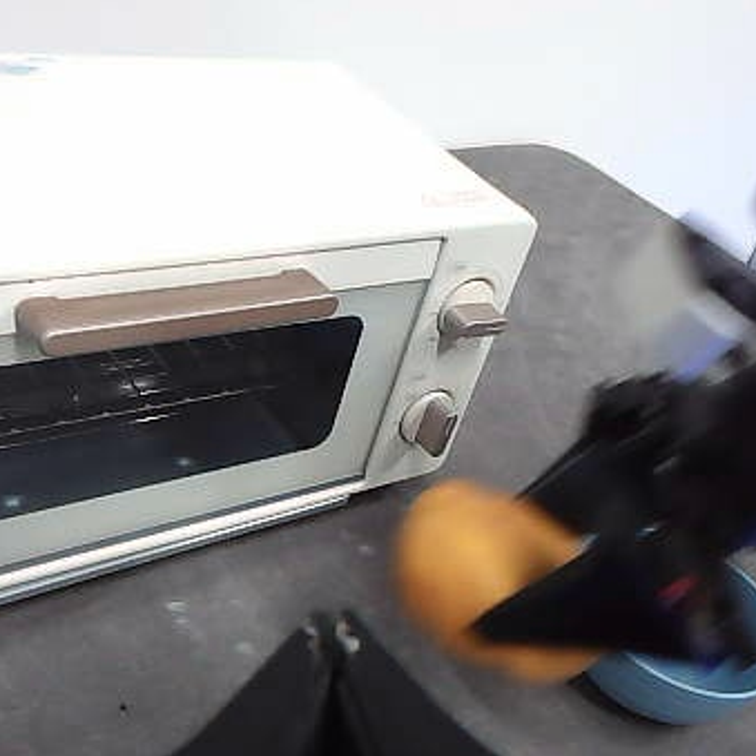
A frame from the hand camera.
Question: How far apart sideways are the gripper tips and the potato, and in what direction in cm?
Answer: Right: 5.8 centimeters.

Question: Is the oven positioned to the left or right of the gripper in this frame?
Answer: Left.

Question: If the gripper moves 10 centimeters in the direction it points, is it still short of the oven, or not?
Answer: Yes.

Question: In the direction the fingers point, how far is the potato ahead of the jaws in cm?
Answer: Approximately 26.1 centimeters.

